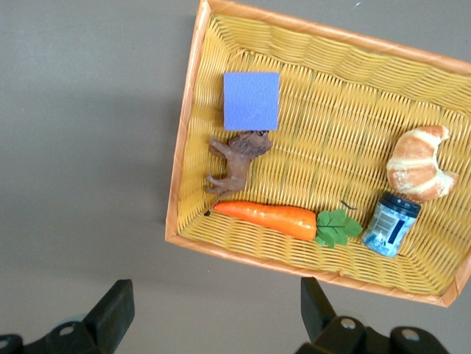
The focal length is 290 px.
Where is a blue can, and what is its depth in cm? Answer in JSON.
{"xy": [391, 223], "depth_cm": 36.3}
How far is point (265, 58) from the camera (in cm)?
34.9
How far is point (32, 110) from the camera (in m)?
0.38
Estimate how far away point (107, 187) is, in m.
0.41
